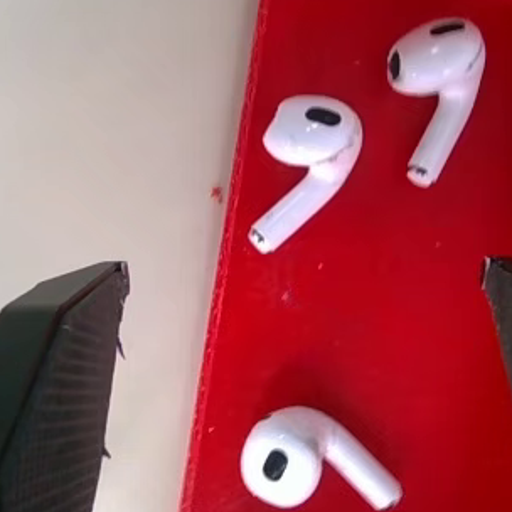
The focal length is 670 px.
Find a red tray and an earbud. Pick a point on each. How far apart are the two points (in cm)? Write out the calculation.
Red tray: at (361, 324), depth: about 18.5 cm
Earbud: at (287, 447), depth: about 17.1 cm
Offset across the image: about 3.6 cm
Depth offset = 18.5 - 17.1 = 1.4 cm
Distance = sqrt(offset across the image^2 + depth offset^2) = sqrt(3.6^2 + 1.4^2) = 3.9 cm
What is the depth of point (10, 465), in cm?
6.1
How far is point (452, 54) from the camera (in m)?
0.175
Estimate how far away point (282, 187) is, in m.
0.187
